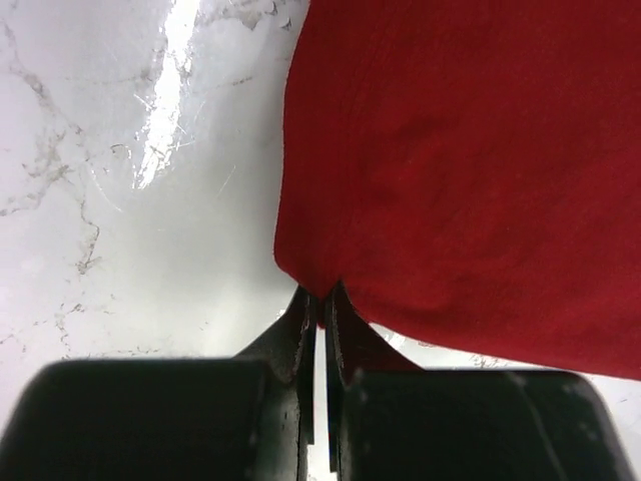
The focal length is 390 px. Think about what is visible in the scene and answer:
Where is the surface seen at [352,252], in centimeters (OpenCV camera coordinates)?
(0.9, 0.4, 14.3)

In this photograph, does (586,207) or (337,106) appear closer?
(337,106)

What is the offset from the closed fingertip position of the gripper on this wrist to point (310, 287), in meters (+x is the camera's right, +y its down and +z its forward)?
(-0.004, -0.003, -0.014)

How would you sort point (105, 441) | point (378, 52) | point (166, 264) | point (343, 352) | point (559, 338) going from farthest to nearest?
point (559, 338), point (166, 264), point (378, 52), point (343, 352), point (105, 441)

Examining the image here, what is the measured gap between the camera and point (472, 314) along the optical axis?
0.16 meters

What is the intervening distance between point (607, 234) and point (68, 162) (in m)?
0.19

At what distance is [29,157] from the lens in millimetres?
117

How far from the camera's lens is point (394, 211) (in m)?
0.14

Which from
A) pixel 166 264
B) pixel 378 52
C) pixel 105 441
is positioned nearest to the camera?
pixel 105 441

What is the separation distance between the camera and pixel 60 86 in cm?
10.8

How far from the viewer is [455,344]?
6.72 inches

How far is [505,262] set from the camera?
150 millimetres

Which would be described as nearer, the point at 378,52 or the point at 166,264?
the point at 378,52

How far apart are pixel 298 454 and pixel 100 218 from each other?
0.344 ft

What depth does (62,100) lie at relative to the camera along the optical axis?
0.361ft

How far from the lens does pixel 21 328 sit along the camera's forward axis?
0.484ft

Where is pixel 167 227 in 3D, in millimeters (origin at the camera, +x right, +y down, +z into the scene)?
(-54, -5, 134)

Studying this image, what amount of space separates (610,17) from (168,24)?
12.4cm

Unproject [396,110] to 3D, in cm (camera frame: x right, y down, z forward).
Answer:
(2.2, -4.1, 12.1)

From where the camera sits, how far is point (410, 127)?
0.12 metres

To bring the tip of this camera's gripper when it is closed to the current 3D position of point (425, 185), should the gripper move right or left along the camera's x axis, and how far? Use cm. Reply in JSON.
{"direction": "right", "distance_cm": 3.5}

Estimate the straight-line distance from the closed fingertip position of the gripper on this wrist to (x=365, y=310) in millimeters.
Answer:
21

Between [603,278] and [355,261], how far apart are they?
103 mm

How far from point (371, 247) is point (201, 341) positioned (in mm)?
81

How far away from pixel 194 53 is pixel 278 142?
34mm

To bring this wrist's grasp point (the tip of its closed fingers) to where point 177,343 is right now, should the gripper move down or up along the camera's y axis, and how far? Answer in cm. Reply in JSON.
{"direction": "down", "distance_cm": 2.3}
